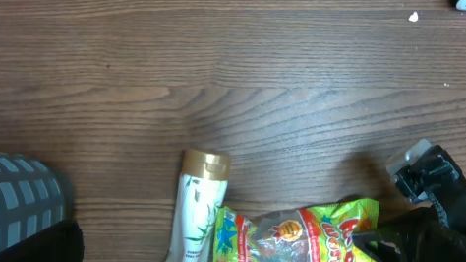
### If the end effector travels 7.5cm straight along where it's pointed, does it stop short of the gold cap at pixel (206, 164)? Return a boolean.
True

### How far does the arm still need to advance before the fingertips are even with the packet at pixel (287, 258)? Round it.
Approximately 15cm.

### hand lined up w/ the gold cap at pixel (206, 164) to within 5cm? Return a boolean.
False

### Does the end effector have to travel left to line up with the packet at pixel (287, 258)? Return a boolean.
False

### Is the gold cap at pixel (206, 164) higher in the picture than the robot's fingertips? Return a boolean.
True.

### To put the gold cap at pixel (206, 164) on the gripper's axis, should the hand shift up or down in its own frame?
Down.

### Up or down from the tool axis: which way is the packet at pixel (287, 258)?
Down.

